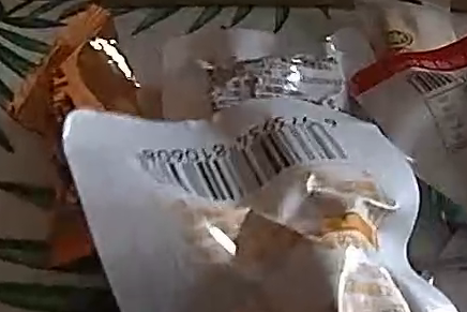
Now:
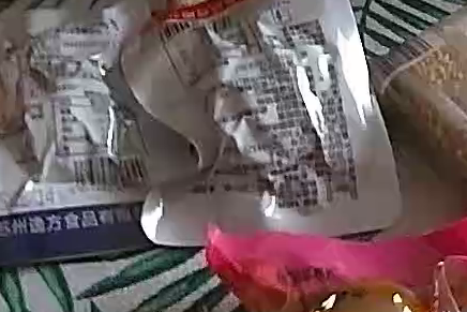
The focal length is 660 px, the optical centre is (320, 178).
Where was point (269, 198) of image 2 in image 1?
out of view
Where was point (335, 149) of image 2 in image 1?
out of view
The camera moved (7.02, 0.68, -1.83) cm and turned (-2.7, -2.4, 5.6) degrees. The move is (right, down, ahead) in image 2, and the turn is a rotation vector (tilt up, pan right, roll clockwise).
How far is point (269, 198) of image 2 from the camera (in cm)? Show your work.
Same point in image 1: out of view, so can't triangulate
Depth ≈ 16.0 cm
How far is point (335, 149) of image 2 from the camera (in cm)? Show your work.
Same point in image 1: out of view, so can't triangulate
Depth ≈ 16.3 cm
